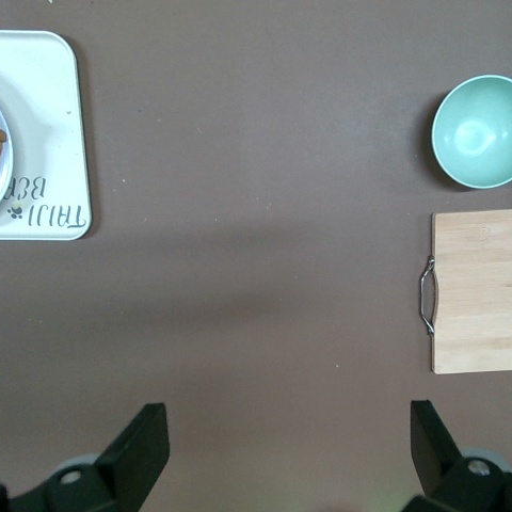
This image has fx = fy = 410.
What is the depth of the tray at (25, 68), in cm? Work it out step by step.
Real size ≈ 26.9 cm
Edge pixels: (33, 31), (33, 239)
Size in the image = 239 - 31 = 208 px
Depth = focal length · real size / size in the image = 410 · 26.9 / 208 = 53.0 cm
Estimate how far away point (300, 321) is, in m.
0.596
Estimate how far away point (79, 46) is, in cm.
52.5
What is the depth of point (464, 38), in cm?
52.3
